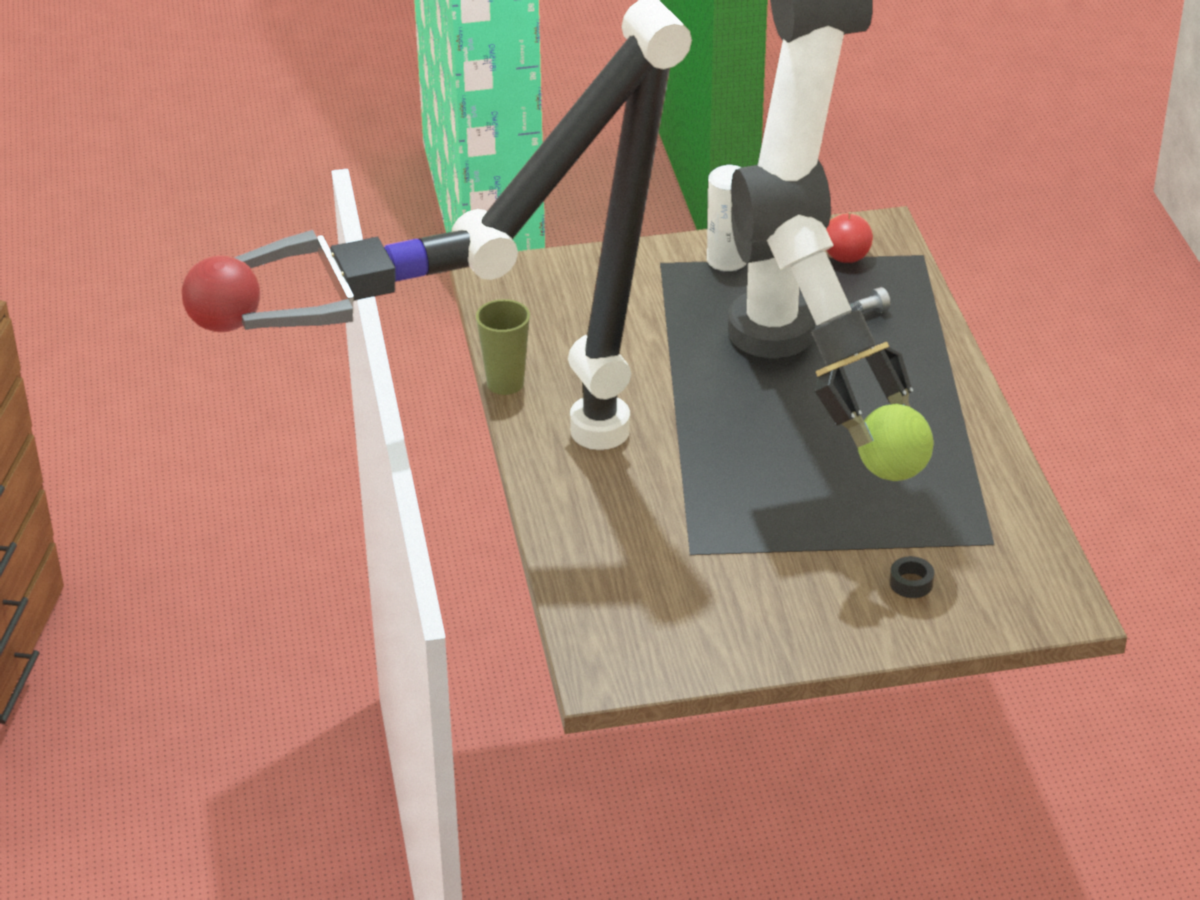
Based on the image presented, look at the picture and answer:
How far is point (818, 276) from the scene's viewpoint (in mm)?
2716

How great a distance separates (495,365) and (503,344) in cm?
3.8

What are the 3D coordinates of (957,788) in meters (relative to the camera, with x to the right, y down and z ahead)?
(0.518, 0.490, 3.597)

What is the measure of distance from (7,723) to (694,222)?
65.91 inches

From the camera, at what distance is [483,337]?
2.971 m

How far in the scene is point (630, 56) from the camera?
2.639 m

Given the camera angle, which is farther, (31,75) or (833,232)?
(31,75)

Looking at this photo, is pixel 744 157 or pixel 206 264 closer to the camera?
pixel 206 264

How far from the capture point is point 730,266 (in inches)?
126.19

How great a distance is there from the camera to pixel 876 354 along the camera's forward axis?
2762 millimetres

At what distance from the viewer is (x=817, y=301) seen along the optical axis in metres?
2.719

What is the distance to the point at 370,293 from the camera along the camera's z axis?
263.5 cm

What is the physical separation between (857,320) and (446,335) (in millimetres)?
1817

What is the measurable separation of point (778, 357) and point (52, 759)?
1312 millimetres

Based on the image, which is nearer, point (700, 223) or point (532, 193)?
point (532, 193)

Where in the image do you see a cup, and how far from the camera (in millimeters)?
[504, 344], 2965 millimeters

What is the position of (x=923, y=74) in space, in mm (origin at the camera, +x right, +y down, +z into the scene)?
(667, -774, 5116)

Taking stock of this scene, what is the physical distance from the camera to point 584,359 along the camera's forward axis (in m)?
2.883
